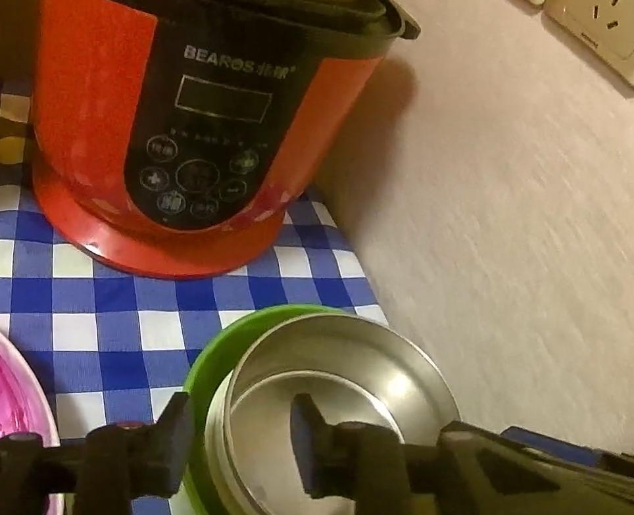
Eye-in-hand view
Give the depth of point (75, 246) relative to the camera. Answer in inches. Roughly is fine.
roughly 12 inches

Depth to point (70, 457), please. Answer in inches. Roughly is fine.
roughly 3 inches

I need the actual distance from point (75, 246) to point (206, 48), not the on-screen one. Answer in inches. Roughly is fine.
roughly 7 inches

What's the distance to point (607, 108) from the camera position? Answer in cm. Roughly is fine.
roughly 24 centimeters

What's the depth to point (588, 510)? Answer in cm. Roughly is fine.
roughly 6 centimeters

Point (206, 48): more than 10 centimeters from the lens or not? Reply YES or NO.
YES

